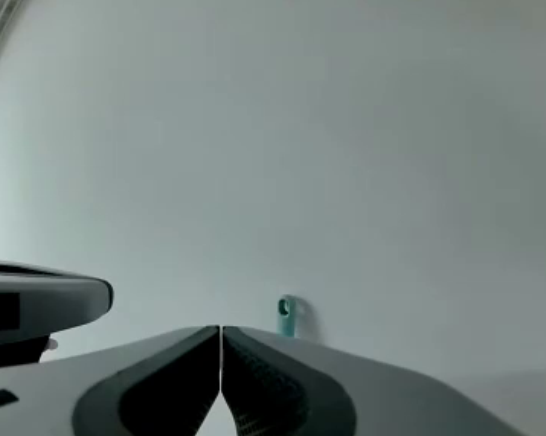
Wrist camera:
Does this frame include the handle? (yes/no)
Yes.
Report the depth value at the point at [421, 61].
About 21.1cm.
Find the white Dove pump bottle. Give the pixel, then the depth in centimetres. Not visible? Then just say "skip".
skip
